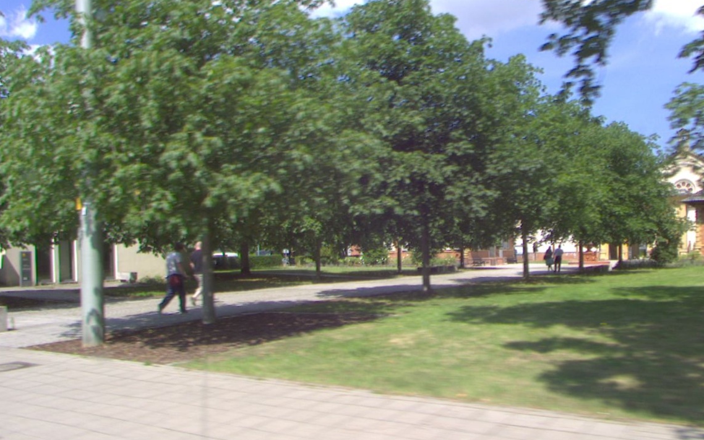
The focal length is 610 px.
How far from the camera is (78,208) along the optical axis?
11189 mm

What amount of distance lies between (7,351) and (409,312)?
24.3ft

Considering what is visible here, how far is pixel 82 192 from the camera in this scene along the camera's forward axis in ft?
35.8

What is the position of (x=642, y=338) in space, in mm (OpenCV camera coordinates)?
(4147, 1612, 8259)

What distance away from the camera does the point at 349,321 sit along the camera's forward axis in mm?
12456

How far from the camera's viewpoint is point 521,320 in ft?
34.6

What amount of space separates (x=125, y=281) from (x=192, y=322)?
18.0 metres

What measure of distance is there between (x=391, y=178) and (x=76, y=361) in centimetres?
1023

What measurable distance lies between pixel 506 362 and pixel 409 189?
10.00m

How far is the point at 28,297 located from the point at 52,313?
7.06m

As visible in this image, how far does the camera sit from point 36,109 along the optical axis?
31.2ft

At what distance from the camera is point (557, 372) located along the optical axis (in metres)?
6.21

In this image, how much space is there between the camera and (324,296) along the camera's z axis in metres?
19.8

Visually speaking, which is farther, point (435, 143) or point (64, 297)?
point (64, 297)

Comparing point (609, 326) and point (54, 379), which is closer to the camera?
point (54, 379)

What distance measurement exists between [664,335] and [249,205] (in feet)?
20.7

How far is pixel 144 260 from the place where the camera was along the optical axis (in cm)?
3236

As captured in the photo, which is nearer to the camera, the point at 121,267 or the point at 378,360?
the point at 378,360

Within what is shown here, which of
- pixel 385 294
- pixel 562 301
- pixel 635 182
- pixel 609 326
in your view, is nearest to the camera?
pixel 609 326

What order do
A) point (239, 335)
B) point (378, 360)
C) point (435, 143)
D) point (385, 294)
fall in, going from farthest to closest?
point (385, 294), point (435, 143), point (239, 335), point (378, 360)

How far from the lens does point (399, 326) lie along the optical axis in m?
10.2

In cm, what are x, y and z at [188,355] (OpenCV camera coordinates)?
(-238, 193, 907)

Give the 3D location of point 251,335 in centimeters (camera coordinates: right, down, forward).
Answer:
(-178, 199, 1094)
